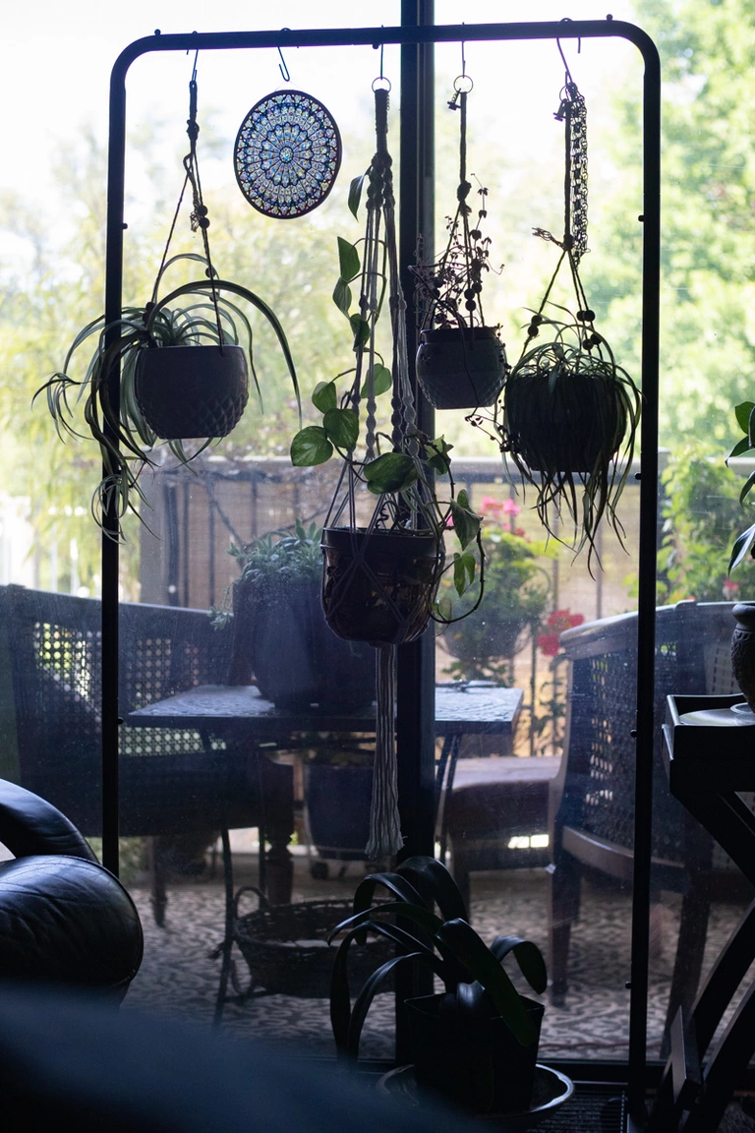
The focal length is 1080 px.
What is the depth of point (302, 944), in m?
2.172
